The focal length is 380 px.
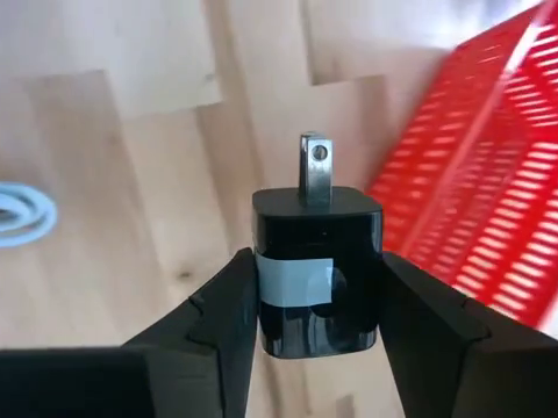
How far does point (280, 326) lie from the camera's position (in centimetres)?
9.2

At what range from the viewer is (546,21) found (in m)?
0.165

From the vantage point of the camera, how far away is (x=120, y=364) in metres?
0.034

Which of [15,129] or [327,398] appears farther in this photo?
[327,398]

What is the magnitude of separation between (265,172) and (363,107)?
0.062 meters

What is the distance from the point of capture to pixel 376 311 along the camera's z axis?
0.097 m

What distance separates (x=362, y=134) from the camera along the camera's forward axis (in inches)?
7.83

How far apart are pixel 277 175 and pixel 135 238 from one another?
7.2 cm

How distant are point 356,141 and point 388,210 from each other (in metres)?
0.043

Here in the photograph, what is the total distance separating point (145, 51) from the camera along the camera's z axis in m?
0.154

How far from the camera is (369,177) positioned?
20.6 centimetres

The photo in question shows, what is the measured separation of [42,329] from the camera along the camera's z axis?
164 millimetres

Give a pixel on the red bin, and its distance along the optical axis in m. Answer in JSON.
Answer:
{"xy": [510, 174], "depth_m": 0.241}

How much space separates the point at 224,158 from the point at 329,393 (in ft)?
0.521

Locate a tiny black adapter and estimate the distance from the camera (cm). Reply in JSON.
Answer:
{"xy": [316, 273], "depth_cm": 9.1}

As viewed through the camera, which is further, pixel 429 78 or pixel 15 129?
pixel 429 78

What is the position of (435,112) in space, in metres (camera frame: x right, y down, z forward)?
(0.080, -0.049, 0.190)

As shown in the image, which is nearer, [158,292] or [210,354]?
[210,354]

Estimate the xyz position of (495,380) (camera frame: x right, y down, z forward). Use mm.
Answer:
(32, 25, 55)
